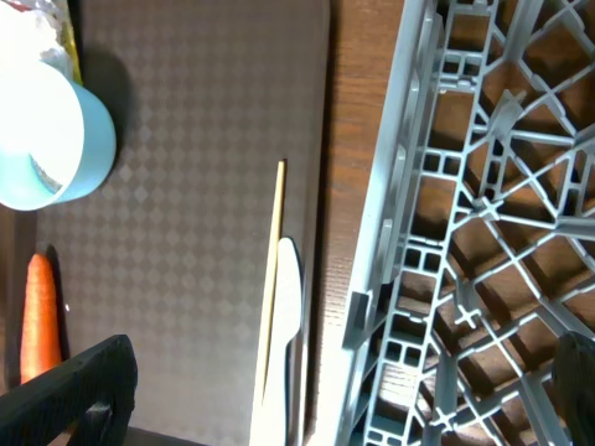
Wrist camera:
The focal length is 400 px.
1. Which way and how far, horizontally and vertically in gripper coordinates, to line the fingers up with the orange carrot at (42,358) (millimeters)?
left by 273, down by 188
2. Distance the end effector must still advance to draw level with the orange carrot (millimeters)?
198
